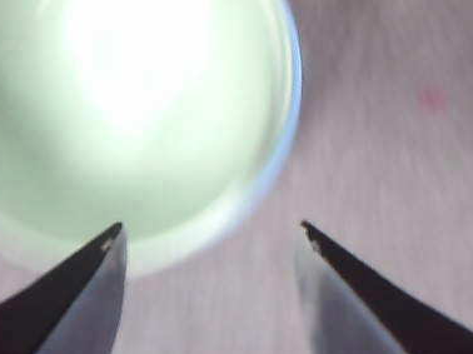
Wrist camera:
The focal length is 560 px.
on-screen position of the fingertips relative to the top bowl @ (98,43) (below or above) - below
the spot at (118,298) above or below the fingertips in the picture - below
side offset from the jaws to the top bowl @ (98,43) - 5 centimetres left
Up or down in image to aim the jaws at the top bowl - up
